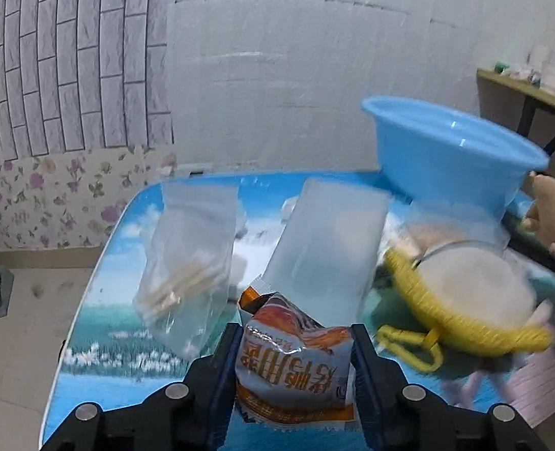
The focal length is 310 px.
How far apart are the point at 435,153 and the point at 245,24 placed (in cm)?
61.5

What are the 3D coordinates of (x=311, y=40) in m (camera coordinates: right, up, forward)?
(0.080, 0.470, 0.691)

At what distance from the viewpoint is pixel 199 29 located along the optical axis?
635mm

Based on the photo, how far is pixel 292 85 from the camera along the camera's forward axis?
29.55 inches

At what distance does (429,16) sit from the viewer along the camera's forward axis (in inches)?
25.85

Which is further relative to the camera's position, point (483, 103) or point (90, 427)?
point (483, 103)

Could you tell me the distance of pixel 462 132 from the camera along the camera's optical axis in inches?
16.26

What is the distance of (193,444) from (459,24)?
3.439 ft

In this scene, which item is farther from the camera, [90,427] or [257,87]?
[257,87]

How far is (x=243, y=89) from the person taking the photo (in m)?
0.74

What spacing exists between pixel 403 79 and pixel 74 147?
39.22 inches

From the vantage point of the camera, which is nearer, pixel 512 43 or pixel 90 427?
pixel 90 427

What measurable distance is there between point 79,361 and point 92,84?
2.687 ft

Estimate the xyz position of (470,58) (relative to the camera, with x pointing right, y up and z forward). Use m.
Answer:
(0.582, 0.531, 0.727)

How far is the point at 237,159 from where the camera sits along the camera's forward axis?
83.8 centimetres

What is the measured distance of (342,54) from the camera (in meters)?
0.72

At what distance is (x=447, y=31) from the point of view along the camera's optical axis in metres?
0.68

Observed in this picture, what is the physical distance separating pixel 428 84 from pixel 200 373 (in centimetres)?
95.5

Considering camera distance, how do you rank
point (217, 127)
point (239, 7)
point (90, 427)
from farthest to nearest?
point (217, 127) → point (239, 7) → point (90, 427)

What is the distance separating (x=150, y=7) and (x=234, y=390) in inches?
34.98

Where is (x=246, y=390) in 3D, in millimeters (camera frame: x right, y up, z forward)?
(-10, -52, 90)

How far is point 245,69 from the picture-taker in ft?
2.33

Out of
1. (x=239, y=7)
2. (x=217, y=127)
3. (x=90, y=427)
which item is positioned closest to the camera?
(x=90, y=427)
